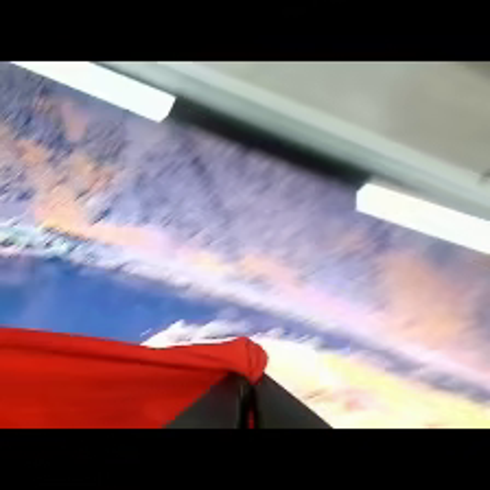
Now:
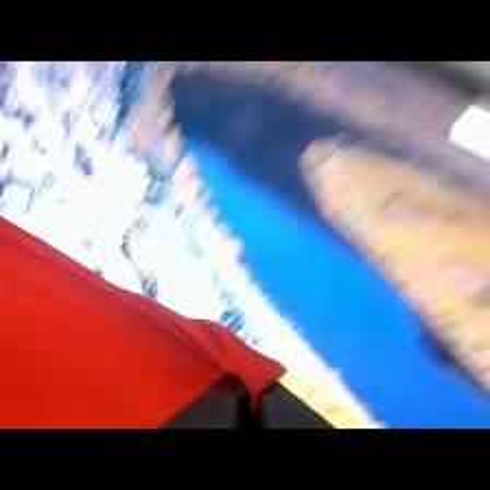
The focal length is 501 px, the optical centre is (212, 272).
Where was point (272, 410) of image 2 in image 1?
on the gripper
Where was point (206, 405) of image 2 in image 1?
on the gripper
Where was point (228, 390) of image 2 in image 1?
on the gripper
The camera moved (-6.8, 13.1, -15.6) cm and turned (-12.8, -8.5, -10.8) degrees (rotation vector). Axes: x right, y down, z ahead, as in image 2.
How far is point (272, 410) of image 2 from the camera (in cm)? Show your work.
Same point in image 1: it moves with the camera, so can't triangulate
Estimated depth ≈ 12.9 cm
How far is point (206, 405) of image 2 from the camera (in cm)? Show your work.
Same point in image 1: it moves with the camera, so can't triangulate
Estimated depth ≈ 12.8 cm
